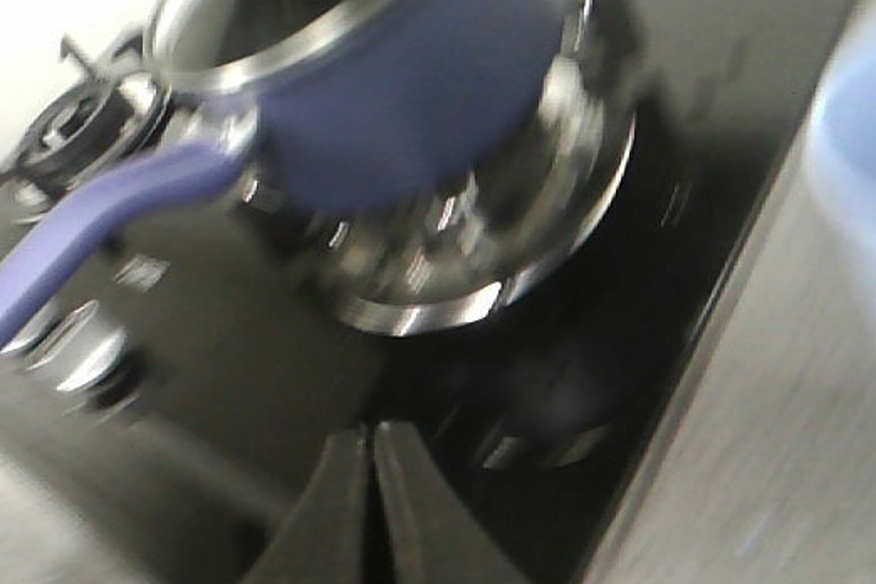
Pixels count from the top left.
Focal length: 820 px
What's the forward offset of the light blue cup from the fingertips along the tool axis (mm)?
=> 118 millimetres.
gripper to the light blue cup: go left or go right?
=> Right.
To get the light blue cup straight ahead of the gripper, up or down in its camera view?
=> Up.
